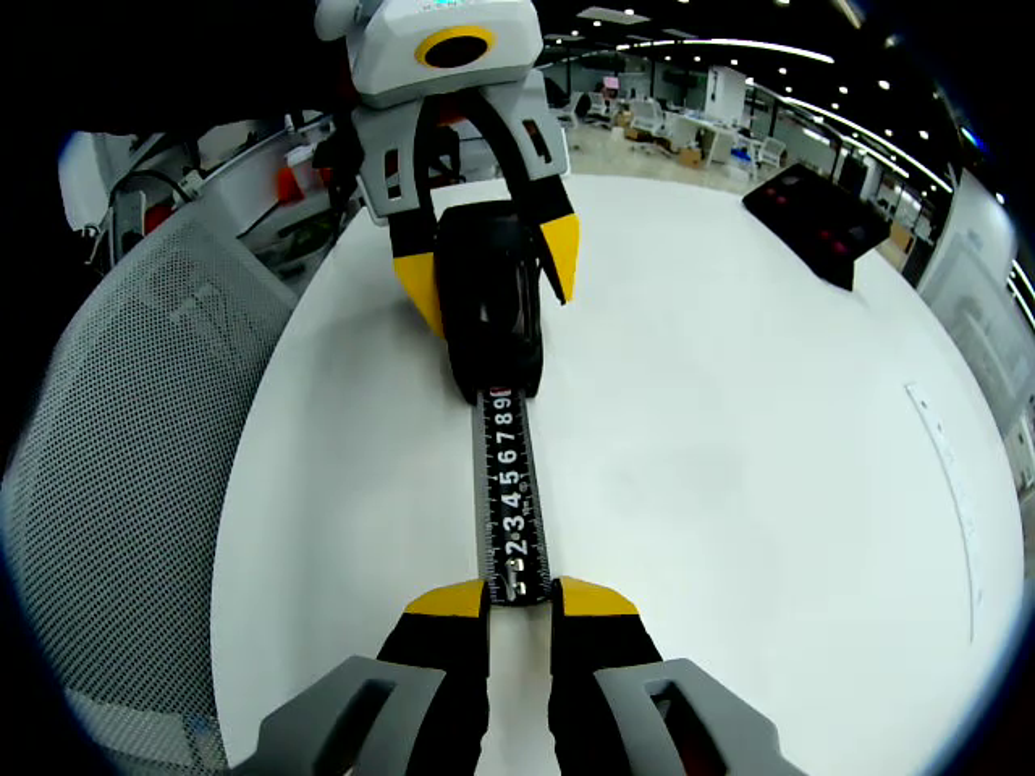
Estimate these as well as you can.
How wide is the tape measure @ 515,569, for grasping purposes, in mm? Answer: 25 mm
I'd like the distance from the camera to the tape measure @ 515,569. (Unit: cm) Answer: 11.7 cm
